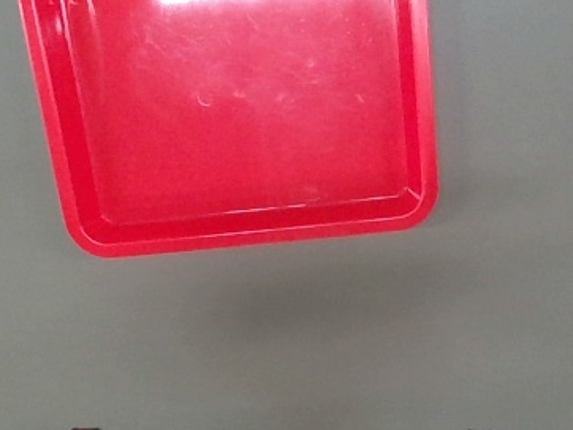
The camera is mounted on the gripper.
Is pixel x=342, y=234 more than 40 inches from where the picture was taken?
No.
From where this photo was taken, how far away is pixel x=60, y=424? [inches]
Approximately 25.4 inches.
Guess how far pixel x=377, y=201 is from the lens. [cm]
Approximately 56.0 centimetres.
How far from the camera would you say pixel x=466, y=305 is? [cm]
Approximately 58.6 centimetres.
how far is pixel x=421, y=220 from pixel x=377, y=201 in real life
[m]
Approximately 0.045 metres.
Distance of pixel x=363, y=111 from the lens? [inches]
Approximately 21.4 inches.
